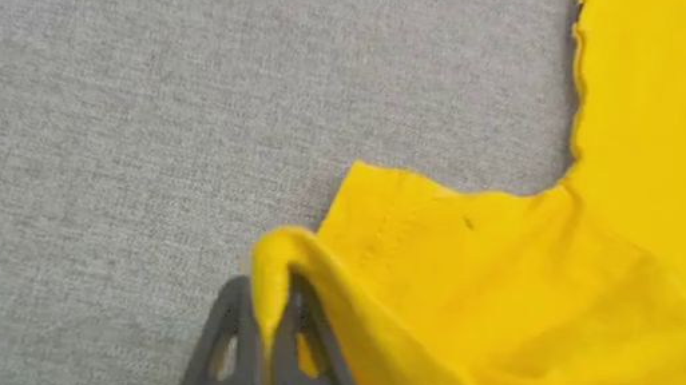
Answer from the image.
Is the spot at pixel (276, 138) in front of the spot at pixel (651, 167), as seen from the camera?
yes
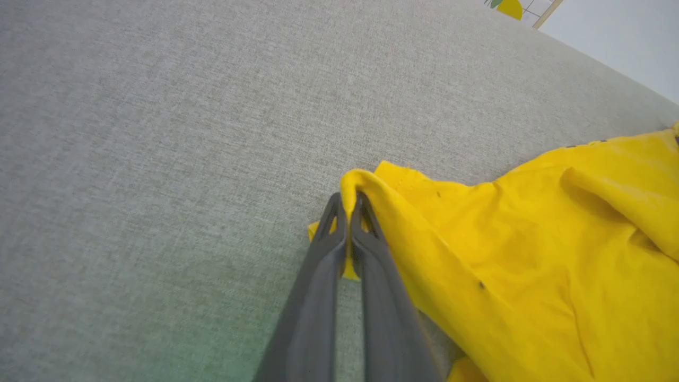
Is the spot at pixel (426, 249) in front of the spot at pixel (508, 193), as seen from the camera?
yes
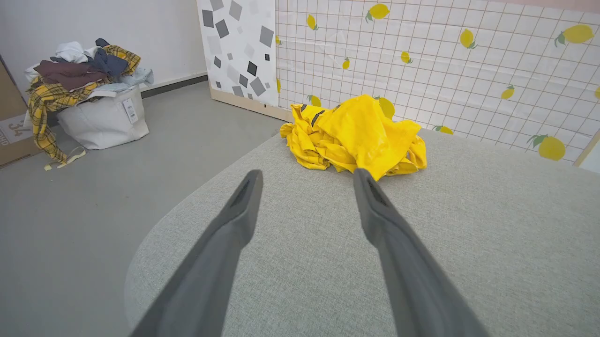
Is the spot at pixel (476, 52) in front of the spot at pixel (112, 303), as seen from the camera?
no
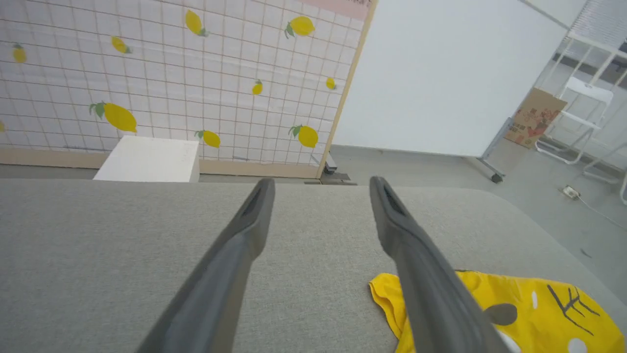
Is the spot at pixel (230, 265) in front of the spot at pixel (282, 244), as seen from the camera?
yes
